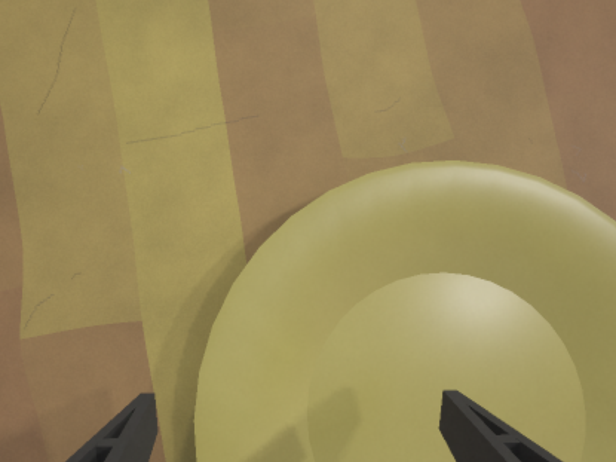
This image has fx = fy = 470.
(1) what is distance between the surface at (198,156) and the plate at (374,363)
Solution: approximately 0.110 m
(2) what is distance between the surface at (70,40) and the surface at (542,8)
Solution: approximately 0.206 m
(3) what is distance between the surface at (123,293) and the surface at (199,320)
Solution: approximately 0.032 m
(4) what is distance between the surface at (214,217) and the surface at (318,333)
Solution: approximately 0.063 m
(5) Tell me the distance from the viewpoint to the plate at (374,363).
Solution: approximately 0.183 m
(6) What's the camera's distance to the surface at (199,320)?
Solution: approximately 0.181 m
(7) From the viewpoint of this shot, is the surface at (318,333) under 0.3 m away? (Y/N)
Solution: Y
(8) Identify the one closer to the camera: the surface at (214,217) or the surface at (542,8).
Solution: the surface at (214,217)
